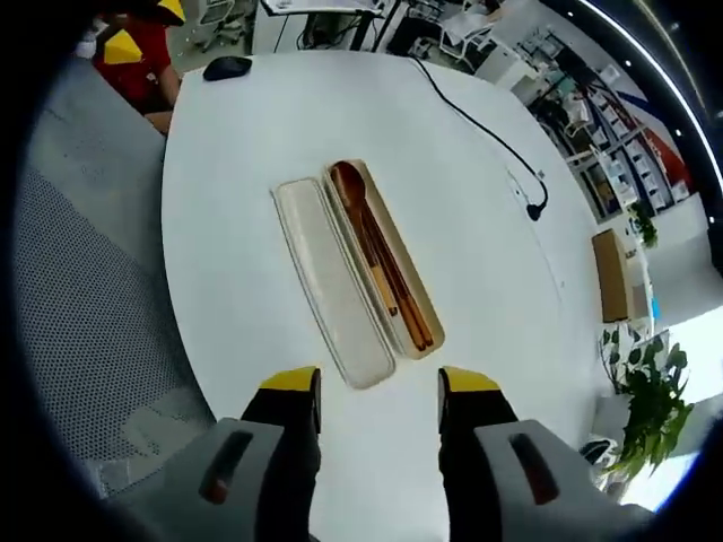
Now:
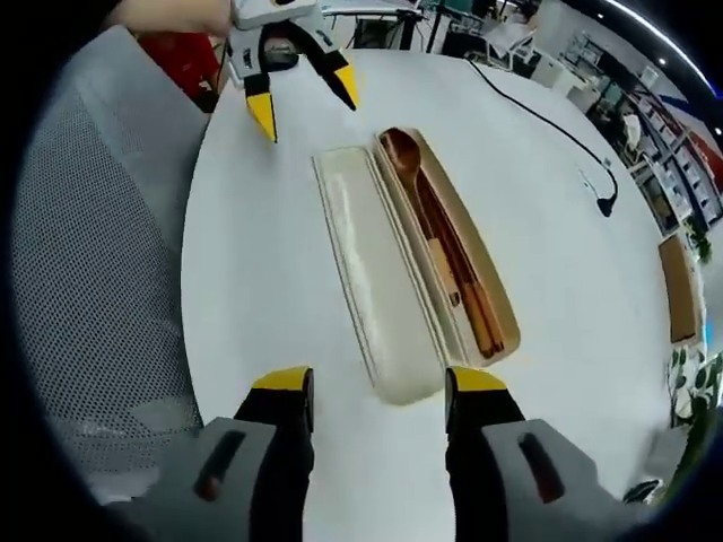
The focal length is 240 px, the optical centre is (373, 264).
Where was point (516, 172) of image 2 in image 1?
[449, 190]
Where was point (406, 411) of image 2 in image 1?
[366, 393]
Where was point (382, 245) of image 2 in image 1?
[336, 272]
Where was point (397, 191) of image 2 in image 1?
[344, 224]
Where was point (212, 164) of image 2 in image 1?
[179, 195]
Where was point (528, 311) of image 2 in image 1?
[452, 312]
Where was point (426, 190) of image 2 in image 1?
[369, 221]
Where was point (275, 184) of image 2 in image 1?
[242, 219]
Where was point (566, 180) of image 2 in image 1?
[498, 190]
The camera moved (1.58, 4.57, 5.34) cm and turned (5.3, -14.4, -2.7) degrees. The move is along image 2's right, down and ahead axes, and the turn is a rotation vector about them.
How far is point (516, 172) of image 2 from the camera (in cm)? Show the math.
Match in image 1: (449, 190)
Lens distortion: too large to triangulate
Estimated depth ~ 25.8 cm
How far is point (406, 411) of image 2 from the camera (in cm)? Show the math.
Match in image 1: (366, 393)
Lens distortion: too large to triangulate
Estimated depth ~ 14.6 cm
